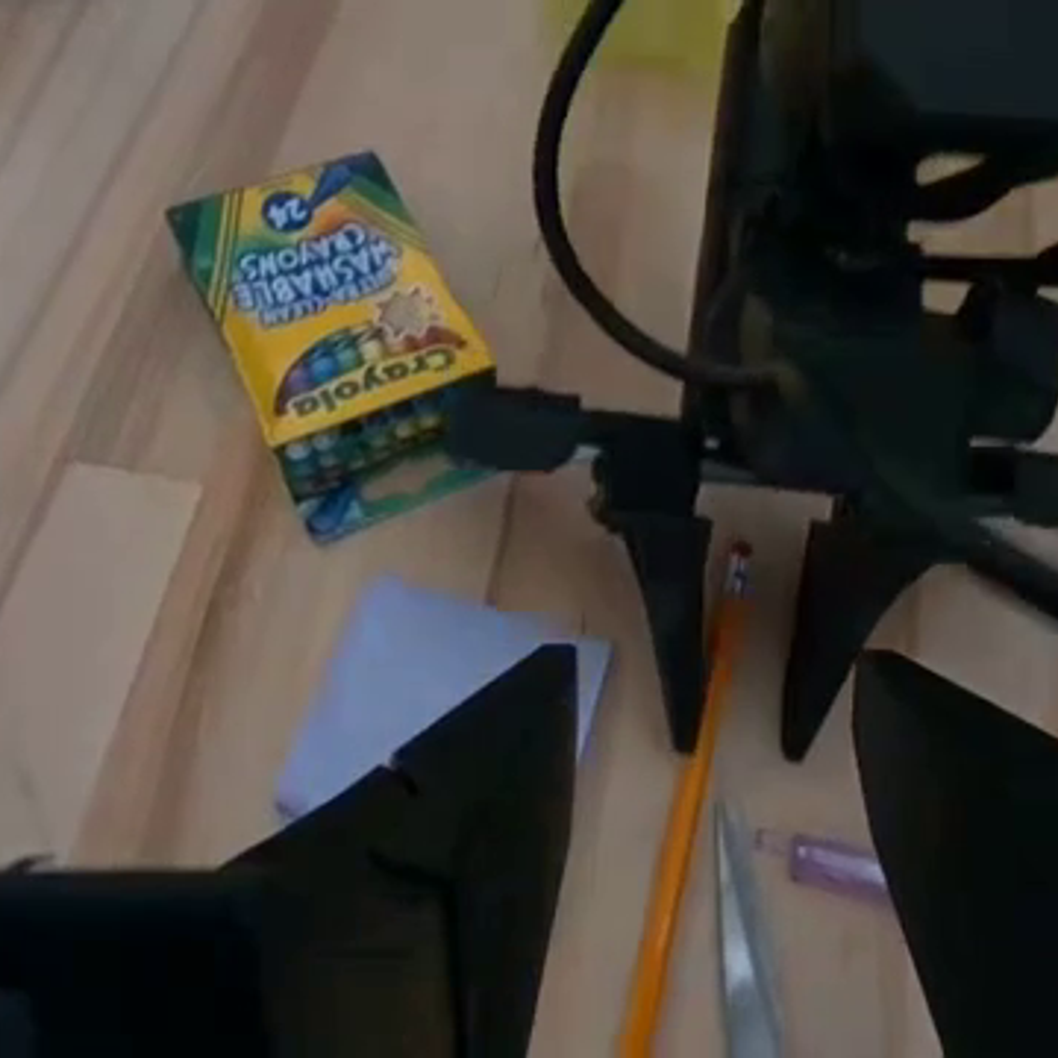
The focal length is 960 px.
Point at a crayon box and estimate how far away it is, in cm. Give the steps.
Pixel: (330, 339)
Endpoints: (277, 176), (425, 503)
Apparent span = √((425 − 277)² + (503 − 176)²) = 359 px
Actual span ≈ 12.1 cm
Depth = focal length × actual span / apparent span = 960 × 12.1 / 359 = 32.4 cm
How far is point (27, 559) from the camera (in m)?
0.281
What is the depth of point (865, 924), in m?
0.275
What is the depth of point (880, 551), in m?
0.263
